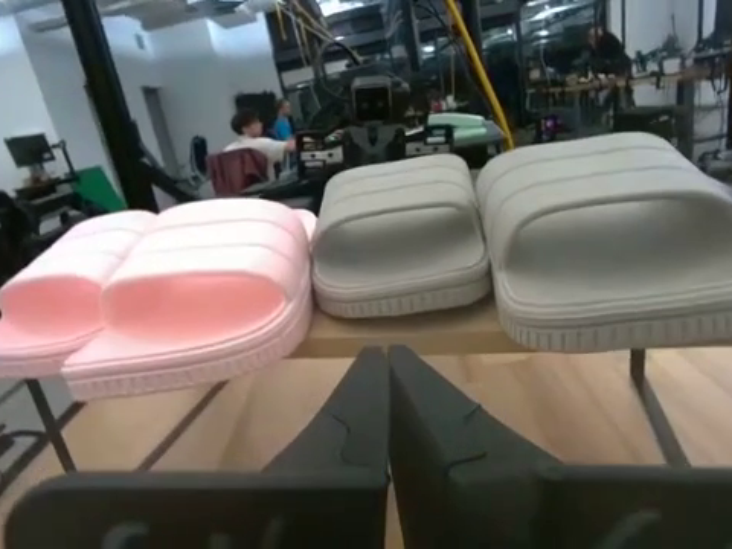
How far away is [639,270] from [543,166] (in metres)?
0.068

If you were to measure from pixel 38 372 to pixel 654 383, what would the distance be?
421 mm

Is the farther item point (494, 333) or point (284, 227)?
point (284, 227)

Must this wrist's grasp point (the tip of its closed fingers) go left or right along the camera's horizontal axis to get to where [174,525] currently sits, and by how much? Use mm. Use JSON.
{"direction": "left", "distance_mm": 18}

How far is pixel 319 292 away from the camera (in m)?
0.256

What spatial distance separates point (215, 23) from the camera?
429.2 cm

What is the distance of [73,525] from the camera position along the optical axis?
0.110 ft

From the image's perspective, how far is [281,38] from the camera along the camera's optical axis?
168.44 inches

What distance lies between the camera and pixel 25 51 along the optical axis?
12.689 ft

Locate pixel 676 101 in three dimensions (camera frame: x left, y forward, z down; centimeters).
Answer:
(-256.9, 419.7, -143.6)

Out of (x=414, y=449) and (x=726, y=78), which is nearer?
(x=414, y=449)

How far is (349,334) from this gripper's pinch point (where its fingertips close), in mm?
134

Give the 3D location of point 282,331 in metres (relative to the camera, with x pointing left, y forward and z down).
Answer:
(0.038, 0.224, 0.026)

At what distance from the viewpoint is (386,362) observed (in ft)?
0.313

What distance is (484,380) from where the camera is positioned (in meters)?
0.441

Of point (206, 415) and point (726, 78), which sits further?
point (726, 78)

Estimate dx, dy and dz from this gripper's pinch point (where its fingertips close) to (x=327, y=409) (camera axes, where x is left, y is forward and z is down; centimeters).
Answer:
(1.1, -3.6, 0.1)

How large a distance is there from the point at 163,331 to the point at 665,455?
315 millimetres

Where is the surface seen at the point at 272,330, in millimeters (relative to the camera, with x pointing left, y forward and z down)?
(42, 219, 25)

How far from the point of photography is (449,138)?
585 mm

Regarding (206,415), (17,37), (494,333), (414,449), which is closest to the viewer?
(414,449)

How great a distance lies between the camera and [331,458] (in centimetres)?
5.9

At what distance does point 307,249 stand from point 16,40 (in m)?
4.890

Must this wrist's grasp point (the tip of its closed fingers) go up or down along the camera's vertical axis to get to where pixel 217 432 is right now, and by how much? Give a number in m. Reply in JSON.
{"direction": "down", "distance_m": 0.124}

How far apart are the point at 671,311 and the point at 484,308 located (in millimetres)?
89

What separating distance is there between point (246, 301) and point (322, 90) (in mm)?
427

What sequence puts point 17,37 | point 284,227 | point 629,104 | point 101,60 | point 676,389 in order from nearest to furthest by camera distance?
point 284,227 < point 676,389 < point 101,60 < point 17,37 < point 629,104
